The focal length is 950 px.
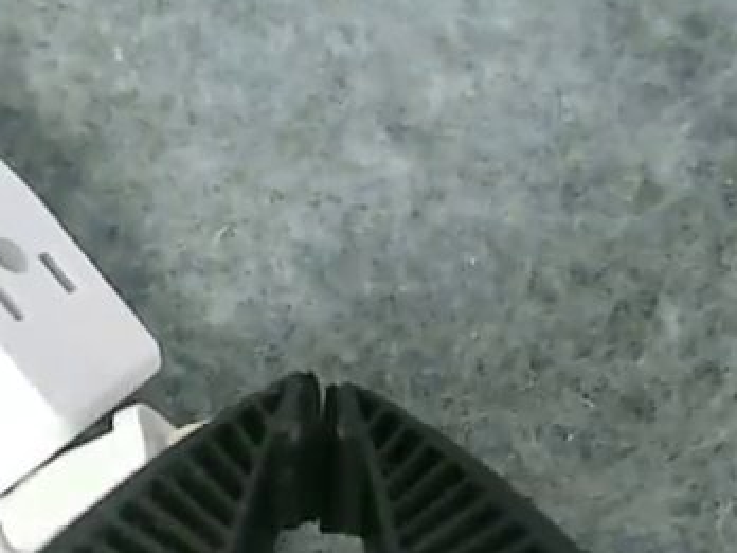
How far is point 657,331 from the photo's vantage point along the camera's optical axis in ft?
0.52

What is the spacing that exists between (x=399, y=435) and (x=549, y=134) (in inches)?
2.62

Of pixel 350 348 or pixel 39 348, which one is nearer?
pixel 39 348

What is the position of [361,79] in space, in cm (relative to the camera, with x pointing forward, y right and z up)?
(15.9, -0.1, 3.3)

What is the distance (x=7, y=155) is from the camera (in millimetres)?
154

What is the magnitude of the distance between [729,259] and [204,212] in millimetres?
88

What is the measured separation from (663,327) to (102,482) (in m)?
0.09

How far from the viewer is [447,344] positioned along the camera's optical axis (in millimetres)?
157

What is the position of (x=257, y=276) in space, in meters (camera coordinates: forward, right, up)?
(0.156, -0.018, 0.000)

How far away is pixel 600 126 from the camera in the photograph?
0.16 m

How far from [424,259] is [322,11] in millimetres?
45

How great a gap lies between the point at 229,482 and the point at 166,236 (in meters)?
0.06

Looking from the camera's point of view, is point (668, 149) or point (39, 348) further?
point (668, 149)

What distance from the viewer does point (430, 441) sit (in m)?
0.12

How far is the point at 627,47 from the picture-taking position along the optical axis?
0.16 metres

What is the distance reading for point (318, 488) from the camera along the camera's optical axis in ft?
0.41

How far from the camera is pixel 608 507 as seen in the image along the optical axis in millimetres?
156

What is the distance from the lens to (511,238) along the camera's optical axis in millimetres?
158

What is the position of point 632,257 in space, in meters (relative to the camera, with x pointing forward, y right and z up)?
(0.159, 0.044, 0.003)
